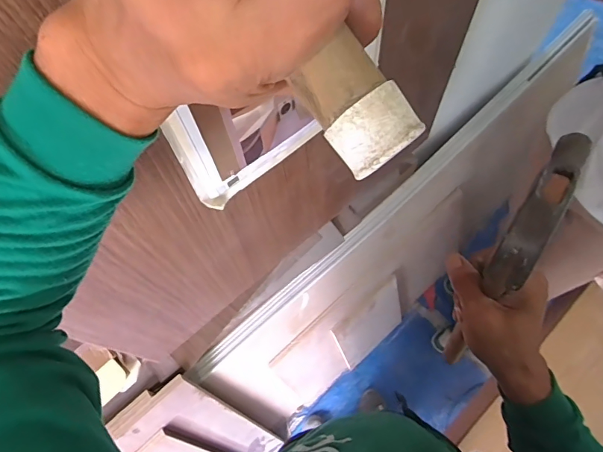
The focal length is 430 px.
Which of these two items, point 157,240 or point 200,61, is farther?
point 157,240

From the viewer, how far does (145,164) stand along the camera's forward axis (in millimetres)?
438

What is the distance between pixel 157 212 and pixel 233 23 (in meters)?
0.40

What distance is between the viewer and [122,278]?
0.55 m

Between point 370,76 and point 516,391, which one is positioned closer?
point 370,76

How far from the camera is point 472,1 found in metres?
0.69

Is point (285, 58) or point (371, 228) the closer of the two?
point (285, 58)

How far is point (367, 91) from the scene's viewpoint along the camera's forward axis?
15.6 cm

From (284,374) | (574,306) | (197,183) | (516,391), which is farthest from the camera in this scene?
(284,374)

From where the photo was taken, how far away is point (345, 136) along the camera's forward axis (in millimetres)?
160

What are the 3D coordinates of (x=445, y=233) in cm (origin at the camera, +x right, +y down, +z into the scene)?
(48.9, 2.4, 142.8)

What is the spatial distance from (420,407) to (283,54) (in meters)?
1.59

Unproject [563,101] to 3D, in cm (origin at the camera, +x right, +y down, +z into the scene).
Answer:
(53.3, -25.3, 85.6)

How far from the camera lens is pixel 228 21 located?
0.14 m

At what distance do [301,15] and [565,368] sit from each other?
3.876ft

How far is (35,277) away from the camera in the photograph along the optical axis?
251 millimetres

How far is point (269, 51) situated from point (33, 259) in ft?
0.62

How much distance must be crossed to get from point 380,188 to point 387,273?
0.34 meters

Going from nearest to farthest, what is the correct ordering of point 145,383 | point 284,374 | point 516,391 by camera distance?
point 516,391, point 145,383, point 284,374

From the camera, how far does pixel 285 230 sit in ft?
2.78

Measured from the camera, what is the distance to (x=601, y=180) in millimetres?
815

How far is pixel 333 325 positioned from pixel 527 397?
894 millimetres

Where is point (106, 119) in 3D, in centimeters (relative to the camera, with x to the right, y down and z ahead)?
(-9.4, -5.1, 21.0)
